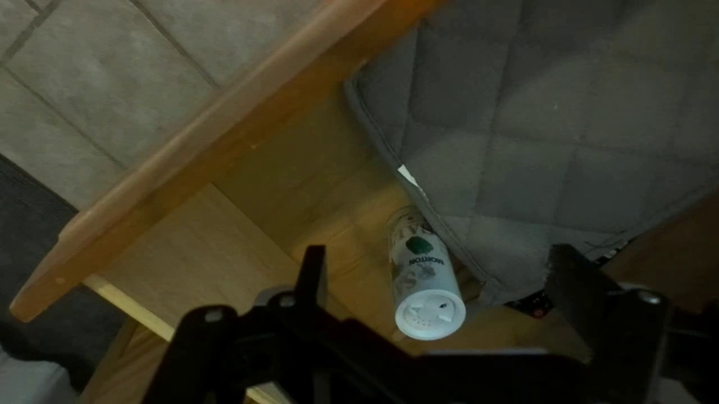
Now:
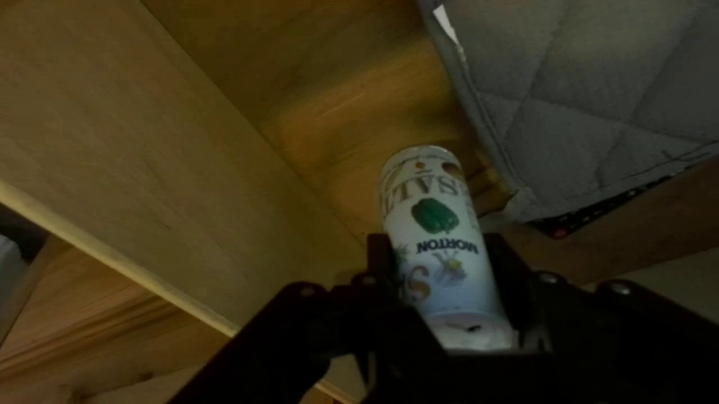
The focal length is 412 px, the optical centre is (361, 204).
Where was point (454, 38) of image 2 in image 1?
[415, 183]
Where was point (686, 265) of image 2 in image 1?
hidden
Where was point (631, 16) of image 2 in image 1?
[529, 158]
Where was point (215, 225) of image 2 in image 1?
hidden
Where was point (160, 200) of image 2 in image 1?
hidden
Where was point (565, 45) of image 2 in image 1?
[490, 179]
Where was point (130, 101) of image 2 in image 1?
[204, 247]
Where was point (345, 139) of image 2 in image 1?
[353, 254]
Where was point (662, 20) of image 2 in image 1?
[551, 158]
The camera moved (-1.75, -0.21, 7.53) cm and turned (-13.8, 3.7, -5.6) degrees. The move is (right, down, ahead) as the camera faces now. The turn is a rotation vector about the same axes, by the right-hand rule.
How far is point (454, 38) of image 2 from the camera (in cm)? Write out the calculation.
Same point in image 1: (415, 183)
Lens distortion: small
Without the rotation = (415, 183) rotated by (13.8, -3.7, 5.6) degrees = (397, 85)
Shift in x = 397 - 454 = -57 px
Pixels from centre = 397 - 361 = 36 px
Depth = (focal length × move right - pixels from centre × move ahead) / shift = (412 × (-1.75) - 36 × 7.53) / (-57) = (-721 - 271.08) / (-57) = -992.08 / (-57) = 17.4 cm
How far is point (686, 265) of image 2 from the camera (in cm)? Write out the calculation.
Same point in image 1: hidden, so can't triangulate
Depth ≈ 32.1 cm
